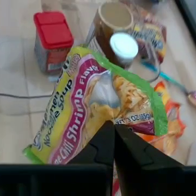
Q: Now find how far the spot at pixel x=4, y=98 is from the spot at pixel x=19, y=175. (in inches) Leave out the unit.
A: 11.2
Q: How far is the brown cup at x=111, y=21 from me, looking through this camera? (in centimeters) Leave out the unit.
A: 26.7
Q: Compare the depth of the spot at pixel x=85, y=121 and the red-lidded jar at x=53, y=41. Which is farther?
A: red-lidded jar at x=53, y=41
